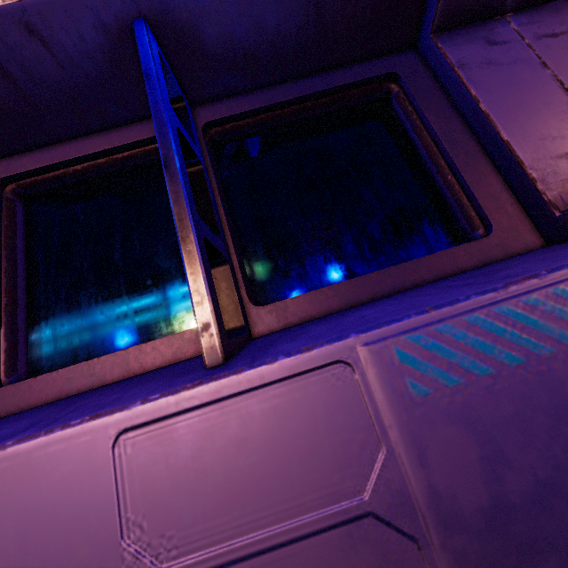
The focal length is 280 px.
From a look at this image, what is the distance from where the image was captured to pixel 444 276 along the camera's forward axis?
1.27m

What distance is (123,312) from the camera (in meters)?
1.47

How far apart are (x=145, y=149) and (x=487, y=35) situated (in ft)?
6.61

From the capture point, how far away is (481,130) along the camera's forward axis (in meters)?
1.45

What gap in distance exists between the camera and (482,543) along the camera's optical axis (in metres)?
0.56

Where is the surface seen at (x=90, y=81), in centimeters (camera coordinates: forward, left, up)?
(143, 97, 102)

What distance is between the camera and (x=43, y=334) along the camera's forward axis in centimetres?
146

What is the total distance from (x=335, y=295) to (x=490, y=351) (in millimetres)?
666

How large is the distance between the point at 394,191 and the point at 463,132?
1.44 feet

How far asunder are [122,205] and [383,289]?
1.53 metres

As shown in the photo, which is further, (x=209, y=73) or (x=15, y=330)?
(x=209, y=73)

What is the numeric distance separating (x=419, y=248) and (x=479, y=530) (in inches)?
47.8

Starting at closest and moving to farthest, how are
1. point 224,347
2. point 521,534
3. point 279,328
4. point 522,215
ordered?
1. point 521,534
2. point 224,347
3. point 279,328
4. point 522,215

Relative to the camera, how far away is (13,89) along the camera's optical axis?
4.52 ft

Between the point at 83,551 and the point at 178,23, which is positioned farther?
the point at 178,23

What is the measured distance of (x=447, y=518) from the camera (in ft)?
1.87

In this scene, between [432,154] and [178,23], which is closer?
[178,23]

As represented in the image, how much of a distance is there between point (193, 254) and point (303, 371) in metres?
0.52

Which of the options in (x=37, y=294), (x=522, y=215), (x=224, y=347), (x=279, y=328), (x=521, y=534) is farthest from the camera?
(x=37, y=294)

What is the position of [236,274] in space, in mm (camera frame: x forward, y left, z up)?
(1320, 221, 43)

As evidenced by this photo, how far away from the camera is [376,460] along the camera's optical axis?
23.9 inches

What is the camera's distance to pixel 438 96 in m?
1.59

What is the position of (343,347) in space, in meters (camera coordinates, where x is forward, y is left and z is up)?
(0.68, -0.14, -0.15)
